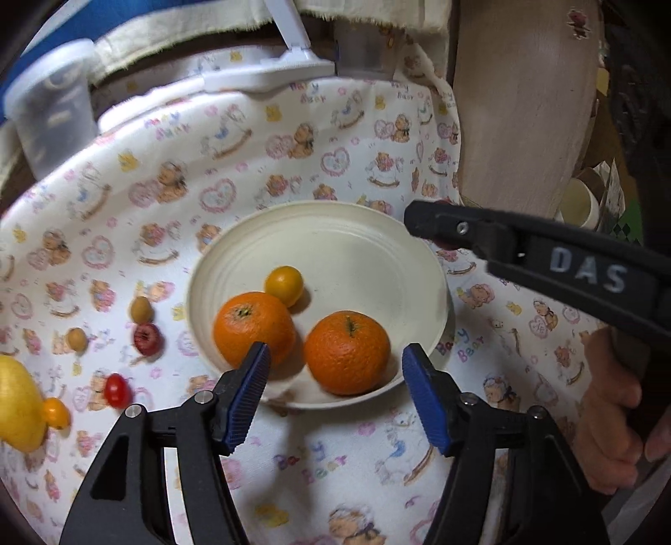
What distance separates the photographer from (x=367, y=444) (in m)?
0.130

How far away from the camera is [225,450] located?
0.057 m

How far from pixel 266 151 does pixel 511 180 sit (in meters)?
0.312

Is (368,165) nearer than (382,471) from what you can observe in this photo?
No

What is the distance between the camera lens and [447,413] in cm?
6.2

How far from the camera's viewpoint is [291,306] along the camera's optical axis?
0.191m

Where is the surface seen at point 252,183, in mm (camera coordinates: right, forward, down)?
(-79, 230, -94)

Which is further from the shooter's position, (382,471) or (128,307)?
(128,307)

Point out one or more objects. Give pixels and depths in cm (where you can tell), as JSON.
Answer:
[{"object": "clear cup", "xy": [50, 105]}, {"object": "cream plate", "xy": [369, 234], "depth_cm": 24.0}, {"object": "cloth-covered table", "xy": [378, 138], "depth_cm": 27.1}]

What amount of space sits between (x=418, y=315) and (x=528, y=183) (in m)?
0.258

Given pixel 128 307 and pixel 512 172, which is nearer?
pixel 128 307

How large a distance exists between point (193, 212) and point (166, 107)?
0.106 meters

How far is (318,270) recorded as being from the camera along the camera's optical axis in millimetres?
217

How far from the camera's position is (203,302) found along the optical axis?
179 millimetres

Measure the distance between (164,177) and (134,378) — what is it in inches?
6.55

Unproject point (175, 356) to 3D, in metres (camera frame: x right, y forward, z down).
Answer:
(-0.121, 0.163, 0.059)

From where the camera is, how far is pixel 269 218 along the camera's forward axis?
24.1cm

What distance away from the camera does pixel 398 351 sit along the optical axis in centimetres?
16.5
